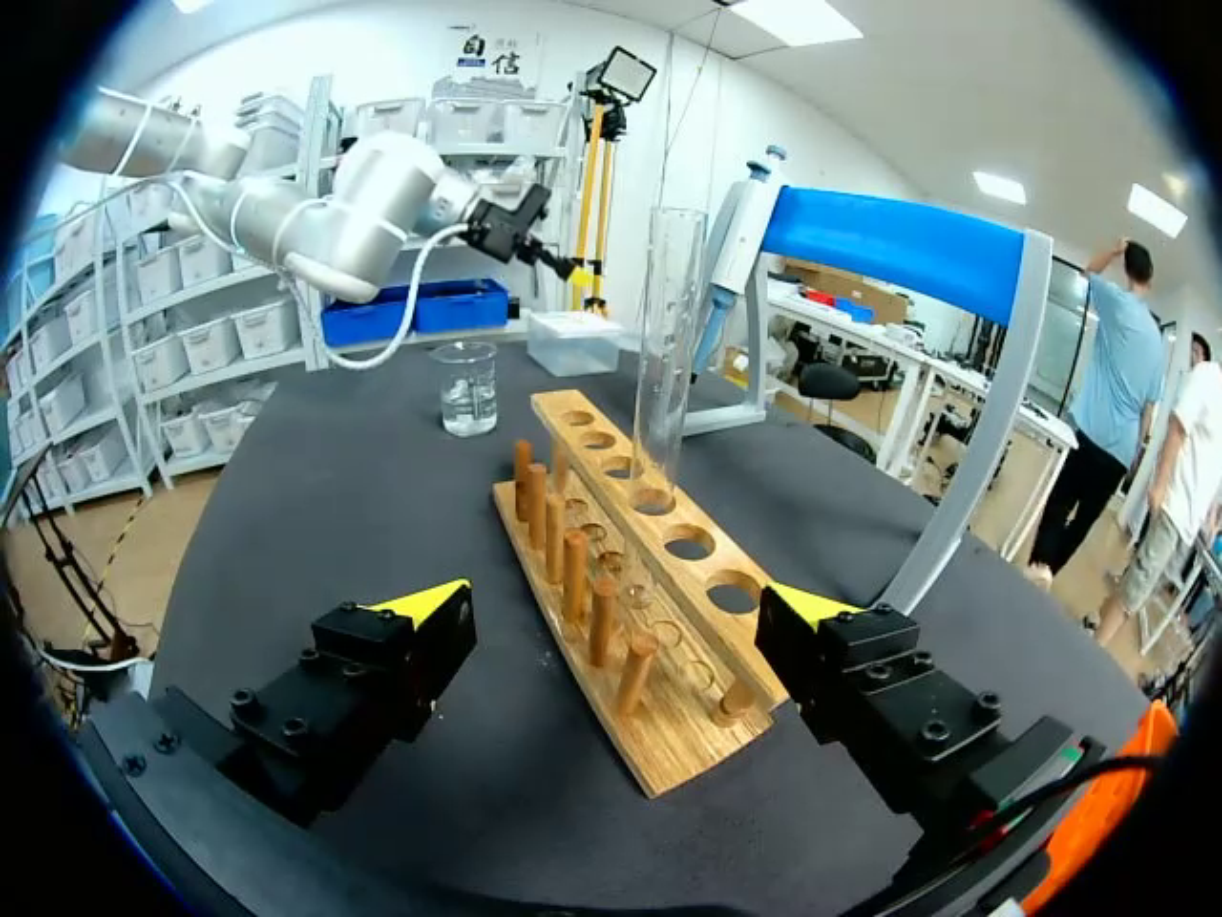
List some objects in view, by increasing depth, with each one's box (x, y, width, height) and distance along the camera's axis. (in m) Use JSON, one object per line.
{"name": "glass beaker", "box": [430, 342, 66, 95], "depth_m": 0.365}
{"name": "white storage bin", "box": [527, 311, 95, 65], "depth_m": 0.525}
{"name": "white storage bin", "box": [504, 101, 63, 50], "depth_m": 1.330}
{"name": "black chair", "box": [798, 363, 78, 101], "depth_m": 1.399}
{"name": "blue plastic bin", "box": [323, 279, 187, 67], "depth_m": 1.582}
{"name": "cardboard box", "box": [785, 260, 124, 65], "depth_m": 2.692}

